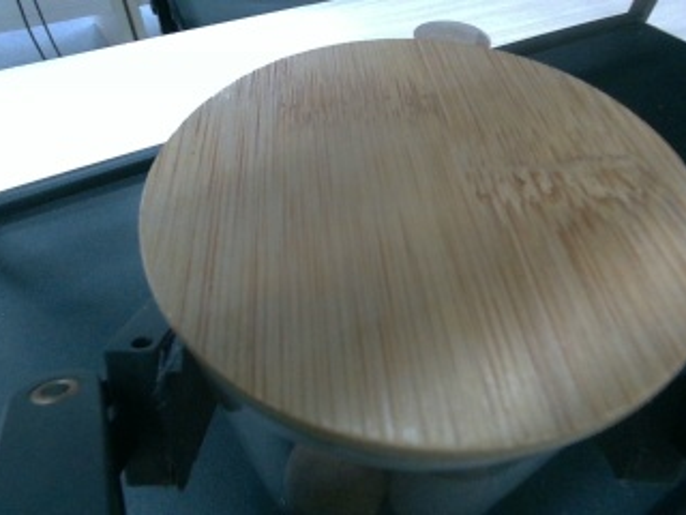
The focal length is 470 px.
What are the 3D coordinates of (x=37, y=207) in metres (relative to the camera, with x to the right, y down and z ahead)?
(-0.116, -0.019, 0.175)

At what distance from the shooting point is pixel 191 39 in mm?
294

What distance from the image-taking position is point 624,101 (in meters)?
0.239

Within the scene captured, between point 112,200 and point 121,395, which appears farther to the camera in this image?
point 112,200

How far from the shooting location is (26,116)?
0.769 feet

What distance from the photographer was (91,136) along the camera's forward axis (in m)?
0.227

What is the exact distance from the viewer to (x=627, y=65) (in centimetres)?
26.4

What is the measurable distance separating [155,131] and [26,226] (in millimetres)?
83

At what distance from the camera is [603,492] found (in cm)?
12.1

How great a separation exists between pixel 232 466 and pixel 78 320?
0.069 m

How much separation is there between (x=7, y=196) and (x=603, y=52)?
12.26 inches

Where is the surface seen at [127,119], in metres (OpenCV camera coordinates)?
(-0.110, -0.071, 0.236)

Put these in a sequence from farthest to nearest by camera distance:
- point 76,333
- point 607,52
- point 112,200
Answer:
point 607,52 → point 112,200 → point 76,333

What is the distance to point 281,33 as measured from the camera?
0.989 ft

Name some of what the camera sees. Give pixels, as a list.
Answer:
- round bamboo lid (431, 247)

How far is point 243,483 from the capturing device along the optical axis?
0.388 ft

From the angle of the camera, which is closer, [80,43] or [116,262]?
[116,262]
